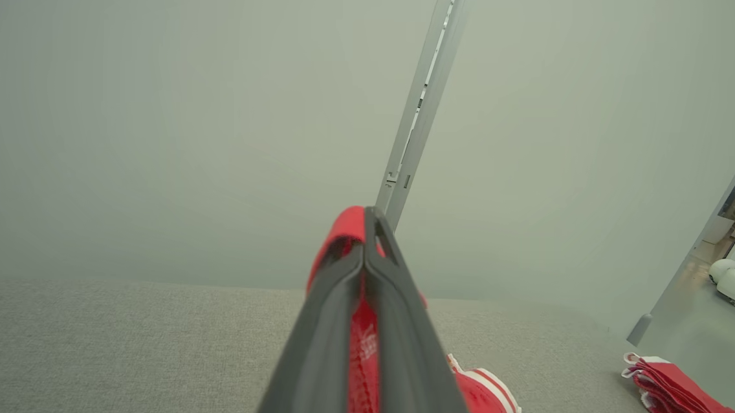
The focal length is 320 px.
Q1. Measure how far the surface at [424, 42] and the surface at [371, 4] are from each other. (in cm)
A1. Around 13.3 cm, point to point.

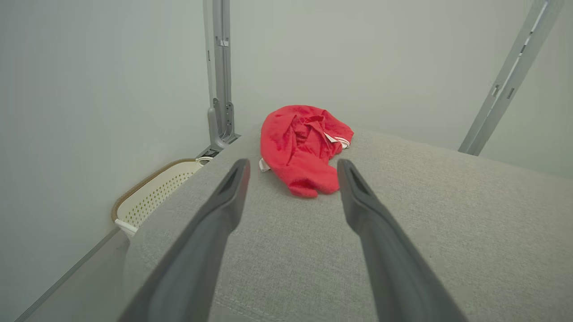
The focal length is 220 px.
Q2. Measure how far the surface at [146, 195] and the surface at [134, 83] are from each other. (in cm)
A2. Around 30.8 cm, point to point.

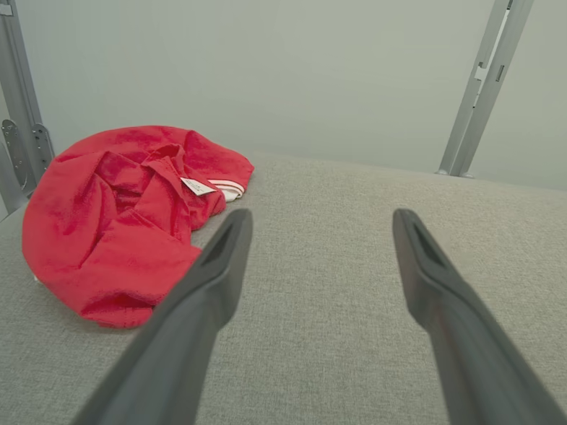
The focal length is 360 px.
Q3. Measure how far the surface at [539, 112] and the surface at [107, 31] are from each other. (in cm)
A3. Around 95.4 cm, point to point.

